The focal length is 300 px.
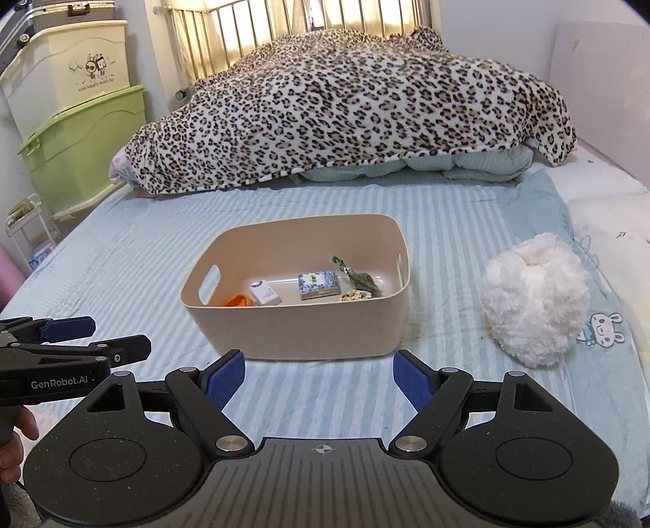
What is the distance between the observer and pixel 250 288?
525 millimetres

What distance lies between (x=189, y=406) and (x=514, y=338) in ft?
1.221

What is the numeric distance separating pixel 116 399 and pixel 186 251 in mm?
643

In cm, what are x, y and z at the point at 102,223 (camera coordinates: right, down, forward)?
(-81.9, -23.0, 89.7)

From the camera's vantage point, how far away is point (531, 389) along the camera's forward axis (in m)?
0.073

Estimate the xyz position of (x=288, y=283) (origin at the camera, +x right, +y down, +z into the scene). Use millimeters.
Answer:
(-60, -4, 535)

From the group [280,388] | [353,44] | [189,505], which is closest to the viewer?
[189,505]

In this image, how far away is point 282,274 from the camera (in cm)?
54.2

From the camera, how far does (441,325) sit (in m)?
0.412

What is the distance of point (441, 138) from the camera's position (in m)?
0.658

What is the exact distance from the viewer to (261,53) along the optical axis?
1.244 meters

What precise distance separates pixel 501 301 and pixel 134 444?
0.373 m

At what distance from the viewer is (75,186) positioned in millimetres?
953

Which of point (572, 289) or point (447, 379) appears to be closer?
point (447, 379)

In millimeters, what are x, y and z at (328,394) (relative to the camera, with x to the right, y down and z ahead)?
(7, 134, 362)

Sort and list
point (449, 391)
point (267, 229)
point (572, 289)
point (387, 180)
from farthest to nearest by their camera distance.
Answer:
1. point (387, 180)
2. point (267, 229)
3. point (572, 289)
4. point (449, 391)

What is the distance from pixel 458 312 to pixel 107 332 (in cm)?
63.1

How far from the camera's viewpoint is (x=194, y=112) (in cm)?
82.3

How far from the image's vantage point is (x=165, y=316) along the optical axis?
50.2 cm

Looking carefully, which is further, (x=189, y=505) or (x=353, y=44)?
(x=353, y=44)

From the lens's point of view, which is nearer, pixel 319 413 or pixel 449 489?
pixel 449 489

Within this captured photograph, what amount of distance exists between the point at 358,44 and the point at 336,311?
5.018 ft

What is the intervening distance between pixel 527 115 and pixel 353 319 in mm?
726
